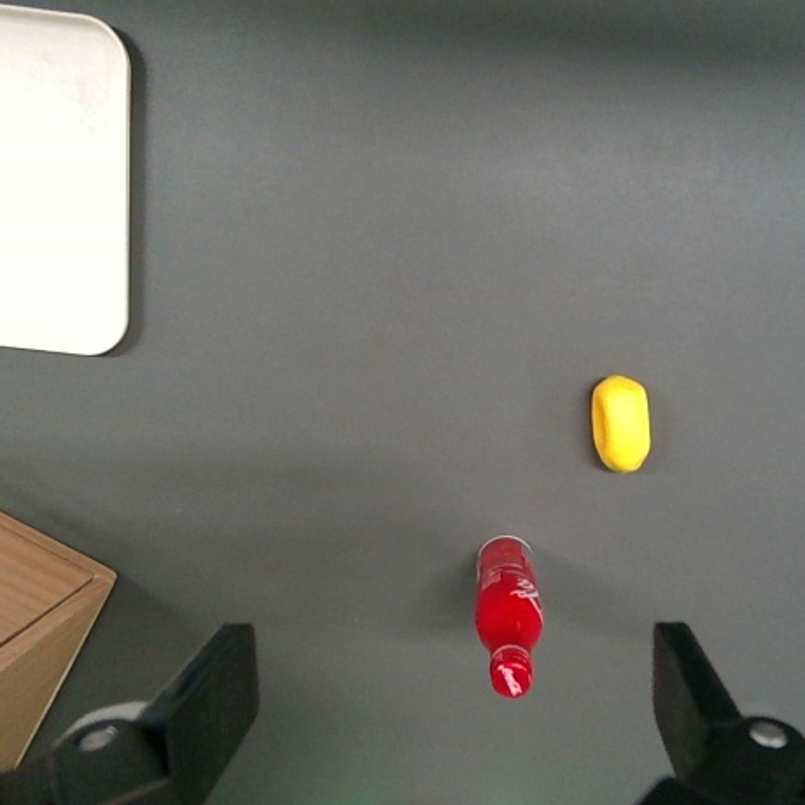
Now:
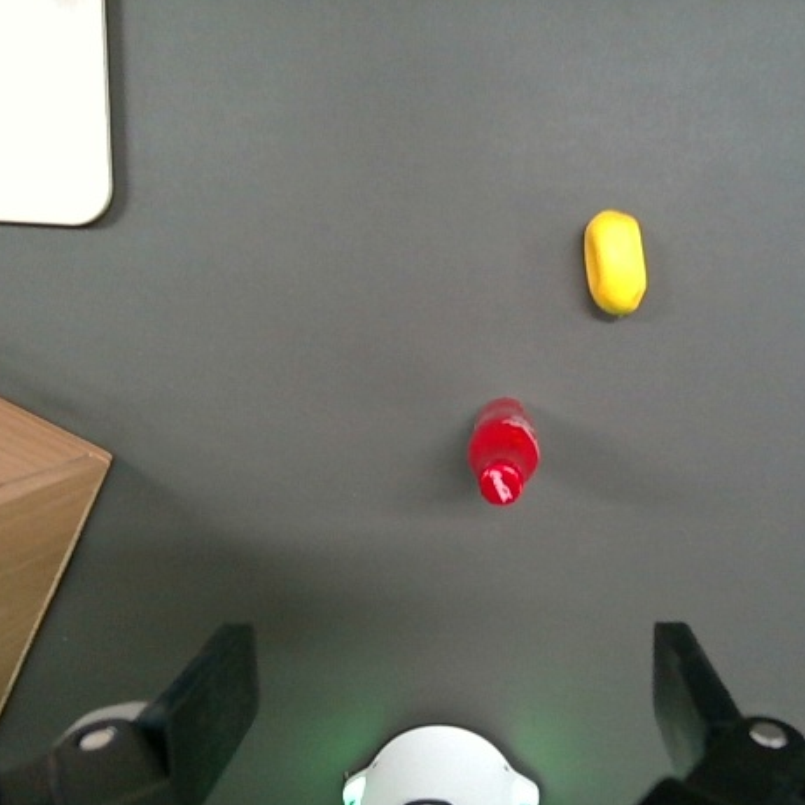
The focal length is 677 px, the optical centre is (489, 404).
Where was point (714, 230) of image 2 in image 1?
[716, 392]
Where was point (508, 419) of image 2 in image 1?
[515, 587]
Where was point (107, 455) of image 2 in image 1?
[112, 575]
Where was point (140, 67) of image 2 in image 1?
[162, 203]
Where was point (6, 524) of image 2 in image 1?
[16, 672]
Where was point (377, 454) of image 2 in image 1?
[379, 583]
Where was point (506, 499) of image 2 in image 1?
[516, 693]
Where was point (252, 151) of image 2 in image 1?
[271, 292]
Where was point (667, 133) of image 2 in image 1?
[678, 300]
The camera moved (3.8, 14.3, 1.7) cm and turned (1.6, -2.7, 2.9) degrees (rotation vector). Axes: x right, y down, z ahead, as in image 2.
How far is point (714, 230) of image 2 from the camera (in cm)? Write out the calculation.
Match in image 1: (716, 392)
Lens distortion: small
Corrected for the turn = (716, 392) rotated by (-1.6, 2.7, -2.9) degrees = (752, 398)
Shift in y = 398 - 230 = 168 px
Pixels from centre = 398 - 404 = -6 px
Depth = (focal length * move down - pixels from centre * move ahead) / shift = (677 * 14.3 - (-6) * 1.7) / 168 = (9681.1 - (-10.2)) / 168 = 9691.3 / 168 = 57.7 cm
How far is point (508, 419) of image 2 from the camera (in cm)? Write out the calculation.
Match in image 1: (515, 587)
Lens distortion: small
Corrected for the turn = (515, 587) rotated by (-1.6, 2.7, -2.9) degrees = (557, 606)
Shift in y = 606 - 419 = 187 px
Pixels from centre = 606 - 404 = 202 px
Depth = (focal length * move down - pixels from centre * move ahead) / shift = (677 * 14.3 - 202 * 1.7) / 187 = (9681.1 - 343.4) / 187 = 9337.7 / 187 = 49.9 cm
